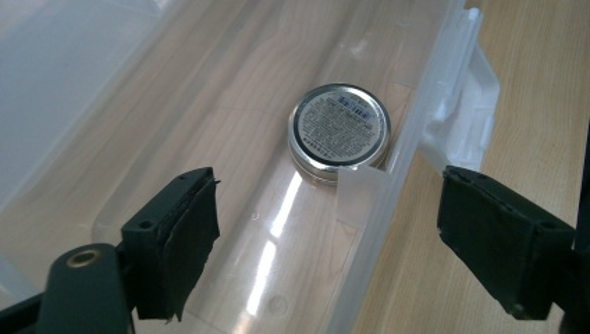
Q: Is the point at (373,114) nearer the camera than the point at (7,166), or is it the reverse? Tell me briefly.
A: The point at (373,114) is in front.
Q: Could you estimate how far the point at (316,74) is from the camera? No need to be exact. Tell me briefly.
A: Estimated at 0.25 m.
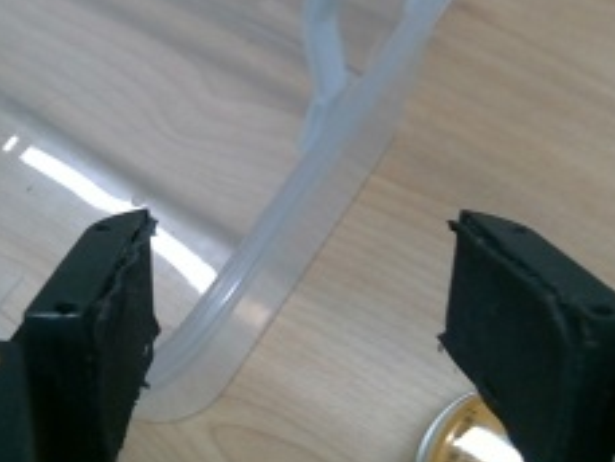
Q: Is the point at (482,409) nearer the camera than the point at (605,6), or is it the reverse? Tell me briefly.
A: The point at (482,409) is in front.
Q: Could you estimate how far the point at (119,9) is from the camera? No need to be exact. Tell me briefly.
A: Estimated at 0.28 m.
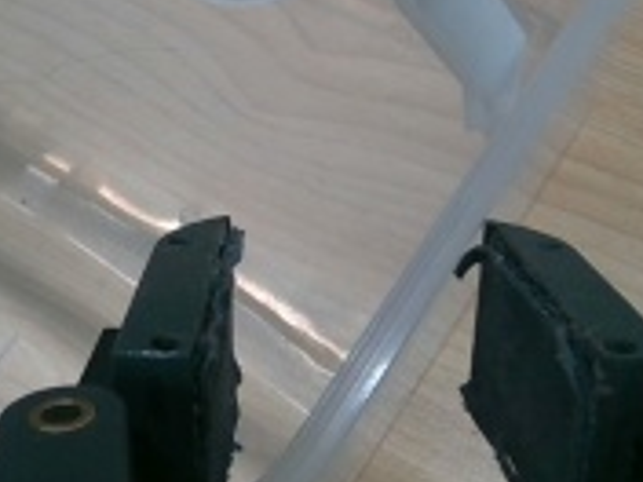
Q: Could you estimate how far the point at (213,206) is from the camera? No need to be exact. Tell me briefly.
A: Estimated at 0.21 m.
